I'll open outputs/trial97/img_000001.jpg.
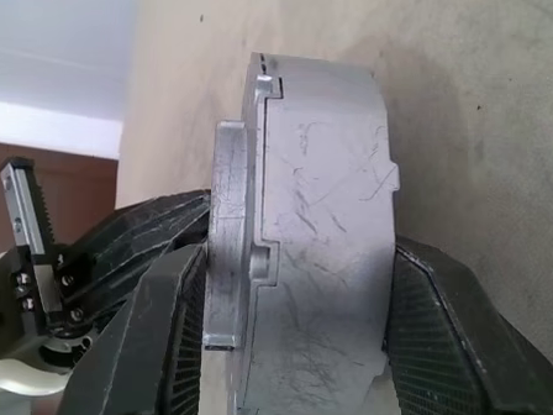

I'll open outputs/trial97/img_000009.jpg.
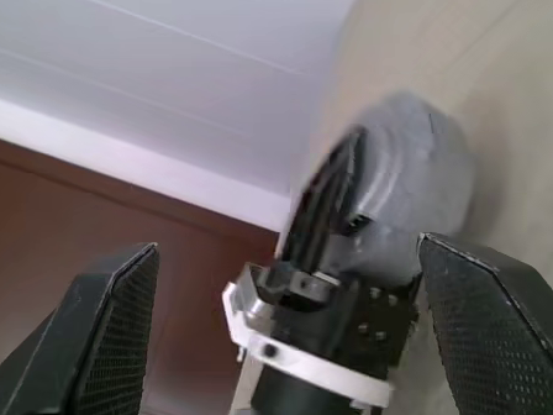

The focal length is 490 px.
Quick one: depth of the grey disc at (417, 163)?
7.2 inches
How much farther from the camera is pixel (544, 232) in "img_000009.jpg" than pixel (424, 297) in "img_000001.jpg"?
4.3 inches
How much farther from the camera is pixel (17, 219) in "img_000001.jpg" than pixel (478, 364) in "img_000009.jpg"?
4.1 inches
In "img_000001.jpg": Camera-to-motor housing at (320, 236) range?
3.4 inches
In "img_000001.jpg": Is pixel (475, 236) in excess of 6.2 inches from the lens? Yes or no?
No
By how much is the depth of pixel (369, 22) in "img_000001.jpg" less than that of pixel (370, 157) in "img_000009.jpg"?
1.1 inches
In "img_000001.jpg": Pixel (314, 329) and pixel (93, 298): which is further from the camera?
Pixel (93, 298)
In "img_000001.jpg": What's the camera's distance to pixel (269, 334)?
3.5 inches
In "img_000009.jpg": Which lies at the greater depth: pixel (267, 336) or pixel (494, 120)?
Pixel (494, 120)
